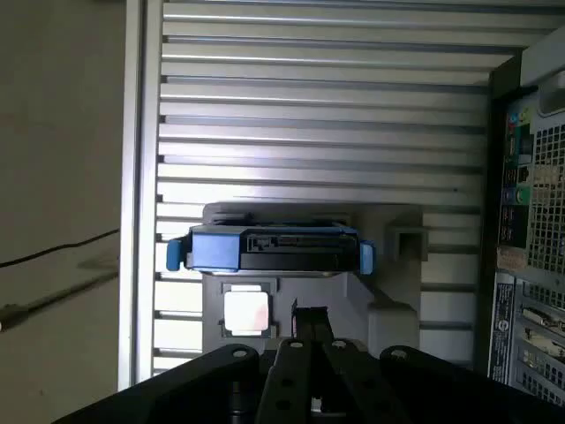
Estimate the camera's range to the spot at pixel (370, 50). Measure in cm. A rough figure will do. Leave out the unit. 34
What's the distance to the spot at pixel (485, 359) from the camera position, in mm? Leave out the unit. 327
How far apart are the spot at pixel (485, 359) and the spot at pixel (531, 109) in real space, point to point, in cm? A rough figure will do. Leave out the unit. 23
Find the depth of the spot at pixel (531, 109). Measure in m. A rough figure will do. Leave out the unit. 0.29
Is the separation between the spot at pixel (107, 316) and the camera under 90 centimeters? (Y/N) N.
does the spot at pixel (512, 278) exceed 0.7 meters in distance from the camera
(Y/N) N.
